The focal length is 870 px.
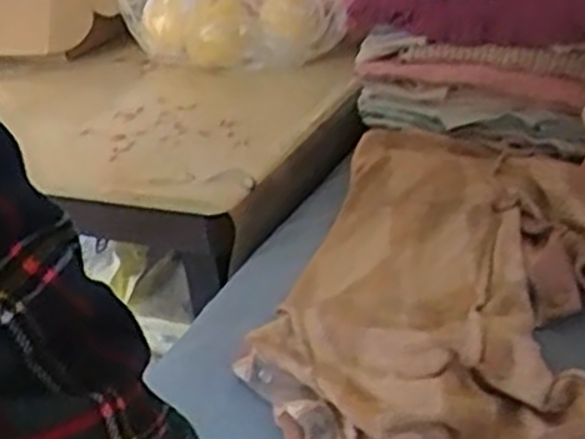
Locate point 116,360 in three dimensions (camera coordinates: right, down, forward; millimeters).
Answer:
(-43, 34, 207)

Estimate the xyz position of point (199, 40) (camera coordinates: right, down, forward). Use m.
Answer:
(-0.110, -0.211, 1.026)

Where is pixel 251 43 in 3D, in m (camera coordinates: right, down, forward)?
(-0.048, -0.204, 1.013)

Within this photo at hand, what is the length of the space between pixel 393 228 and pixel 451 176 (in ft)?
0.239

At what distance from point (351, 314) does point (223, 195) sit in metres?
0.210

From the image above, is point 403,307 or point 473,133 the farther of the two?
point 473,133

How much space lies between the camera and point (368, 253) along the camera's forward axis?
2.257 ft

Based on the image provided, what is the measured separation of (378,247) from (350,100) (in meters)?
0.280

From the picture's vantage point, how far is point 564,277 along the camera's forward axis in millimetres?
630

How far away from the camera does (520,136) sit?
33.56 inches

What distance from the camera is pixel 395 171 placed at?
0.790 metres

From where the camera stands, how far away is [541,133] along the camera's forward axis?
2.750ft

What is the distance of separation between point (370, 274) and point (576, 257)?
14.7 centimetres

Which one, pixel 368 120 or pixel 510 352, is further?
pixel 368 120

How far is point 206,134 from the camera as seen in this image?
88.6 cm

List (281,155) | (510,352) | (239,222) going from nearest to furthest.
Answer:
(510,352)
(239,222)
(281,155)

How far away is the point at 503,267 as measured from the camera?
0.672 meters

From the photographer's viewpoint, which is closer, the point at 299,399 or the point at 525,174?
the point at 299,399

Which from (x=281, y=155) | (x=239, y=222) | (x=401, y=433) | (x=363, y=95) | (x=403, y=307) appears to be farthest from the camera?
(x=363, y=95)

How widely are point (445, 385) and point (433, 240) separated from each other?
0.692 ft

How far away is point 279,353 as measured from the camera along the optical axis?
22.30 inches

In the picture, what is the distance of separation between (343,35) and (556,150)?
0.270 metres

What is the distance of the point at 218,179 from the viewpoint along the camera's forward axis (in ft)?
2.548
